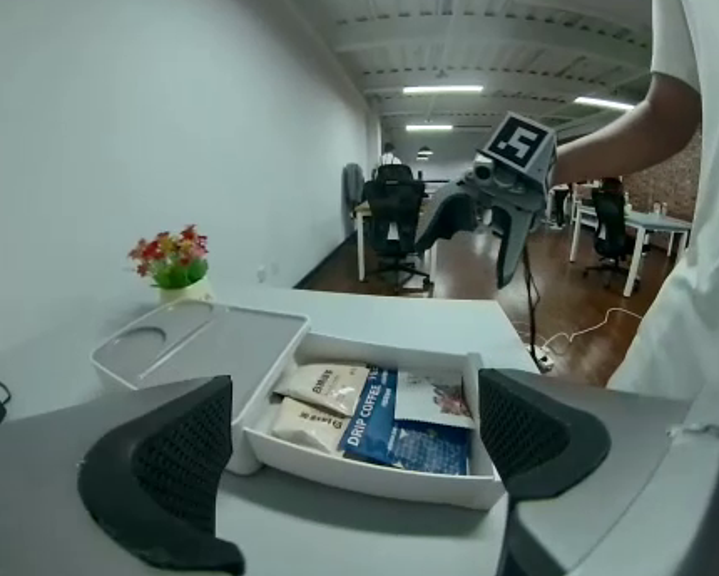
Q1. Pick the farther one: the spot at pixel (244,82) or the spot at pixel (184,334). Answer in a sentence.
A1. Comparing the spot at pixel (244,82) with the spot at pixel (184,334), the object at greater depth is the spot at pixel (244,82).

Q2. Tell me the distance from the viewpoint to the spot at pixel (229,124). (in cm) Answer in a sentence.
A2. The spot at pixel (229,124) is at a depth of 116.4 cm.

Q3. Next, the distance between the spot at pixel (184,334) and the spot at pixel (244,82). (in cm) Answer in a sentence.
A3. The spot at pixel (184,334) and the spot at pixel (244,82) are 166.2 cm apart.

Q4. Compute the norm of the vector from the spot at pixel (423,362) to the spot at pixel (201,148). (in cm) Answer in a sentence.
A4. Measured point to point, the spot at pixel (423,362) and the spot at pixel (201,148) are 137.3 cm apart.

